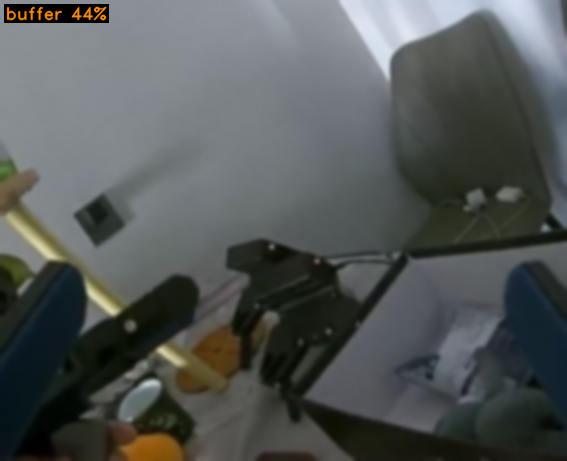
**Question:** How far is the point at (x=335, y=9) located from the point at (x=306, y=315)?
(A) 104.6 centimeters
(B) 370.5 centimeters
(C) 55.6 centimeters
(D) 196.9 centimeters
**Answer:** A

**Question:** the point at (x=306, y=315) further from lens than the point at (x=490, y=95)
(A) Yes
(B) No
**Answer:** B

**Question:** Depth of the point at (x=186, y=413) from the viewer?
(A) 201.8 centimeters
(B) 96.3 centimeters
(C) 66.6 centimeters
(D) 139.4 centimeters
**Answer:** C

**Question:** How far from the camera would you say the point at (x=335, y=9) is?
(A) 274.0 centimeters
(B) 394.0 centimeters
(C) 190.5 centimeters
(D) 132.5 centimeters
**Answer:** D

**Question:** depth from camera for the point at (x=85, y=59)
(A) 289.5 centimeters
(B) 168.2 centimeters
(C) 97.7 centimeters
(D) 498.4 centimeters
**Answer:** C

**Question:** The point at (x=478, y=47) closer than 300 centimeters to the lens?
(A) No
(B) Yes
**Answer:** B

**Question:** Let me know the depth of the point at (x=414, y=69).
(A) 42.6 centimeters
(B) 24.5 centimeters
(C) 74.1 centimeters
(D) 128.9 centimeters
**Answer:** D

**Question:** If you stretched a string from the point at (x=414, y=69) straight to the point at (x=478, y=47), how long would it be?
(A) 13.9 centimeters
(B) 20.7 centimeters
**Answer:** B

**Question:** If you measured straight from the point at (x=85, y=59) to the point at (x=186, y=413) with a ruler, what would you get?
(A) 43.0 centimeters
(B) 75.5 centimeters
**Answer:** B

